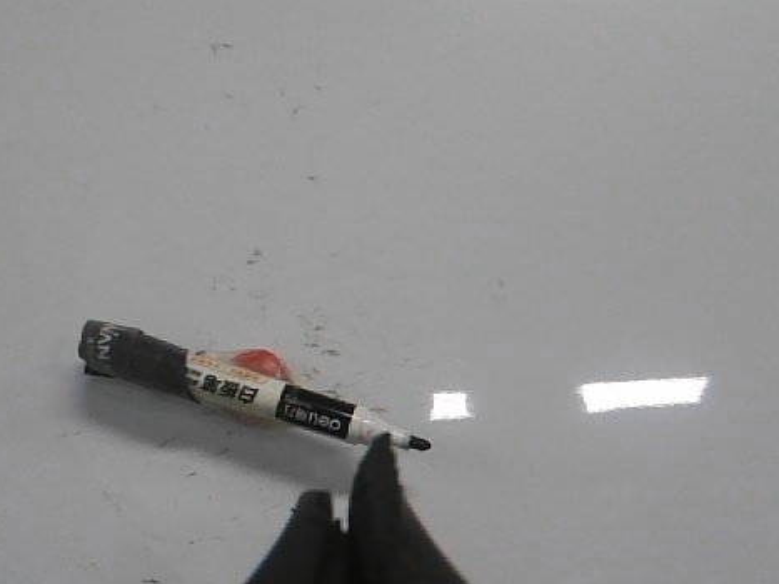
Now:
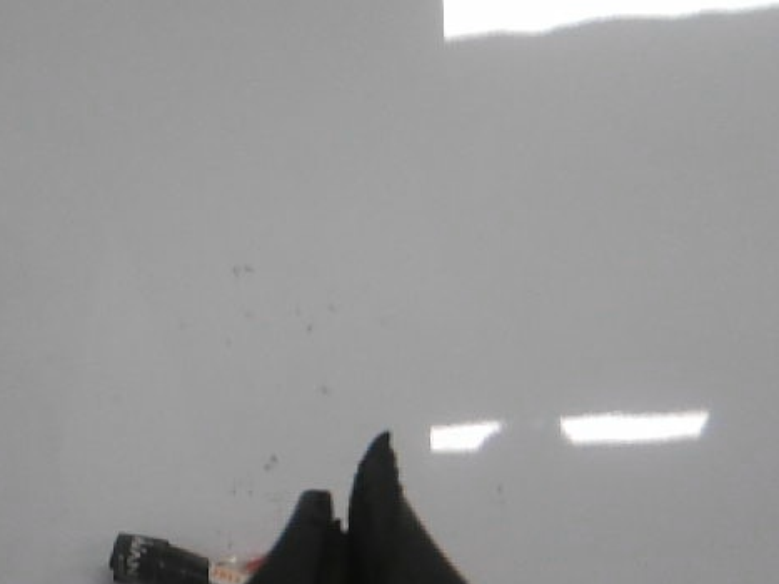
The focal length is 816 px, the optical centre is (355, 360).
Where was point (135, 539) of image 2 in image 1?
[106, 325]
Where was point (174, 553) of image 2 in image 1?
[148, 341]
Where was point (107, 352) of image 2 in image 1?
[75, 142]
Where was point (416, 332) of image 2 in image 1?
[412, 119]
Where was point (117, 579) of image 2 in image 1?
[88, 371]
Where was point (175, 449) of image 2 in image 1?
[151, 244]
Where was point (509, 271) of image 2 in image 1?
[514, 53]
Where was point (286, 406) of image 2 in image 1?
[270, 198]
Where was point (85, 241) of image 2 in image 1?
[51, 25]
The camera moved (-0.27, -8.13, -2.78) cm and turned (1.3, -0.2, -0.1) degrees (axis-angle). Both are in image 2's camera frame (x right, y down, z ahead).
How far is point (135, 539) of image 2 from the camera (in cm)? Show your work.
Match in image 1: (106, 325)
Lens distortion: small
With the camera's turn undone = (106, 325) rotated by (-1.3, 0.2, 0.1) degrees = (109, 343)
Disparity in y = 343 - 539 = -196 px
Pixels from centre = 343 - 360 = -17 px
Depth = (focal length * move down - pixels from centre * move ahead) / disparity = (816 * (-8.13) - (-17) * (-2.78)) / (-196) = (-6634.08 - 47.26) / (-196) = -6681.34 / (-196) = 34.1 cm
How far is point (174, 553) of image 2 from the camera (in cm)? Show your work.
Match in image 1: (148, 341)
Lens distortion: small
With the camera's turn undone = (148, 341) rotated by (-1.3, 0.2, 0.1) degrees = (151, 359)
Disparity in y = 359 - 553 = -194 px
Pixels from centre = 359 - 360 = -1 px
Depth = (focal length * move down - pixels from centre * move ahead) / disparity = (816 * (-8.13) - (-1) * (-2.78)) / (-194) = (-6634.08 - 2.78) / (-194) = -6636.86 / (-194) = 34.2 cm
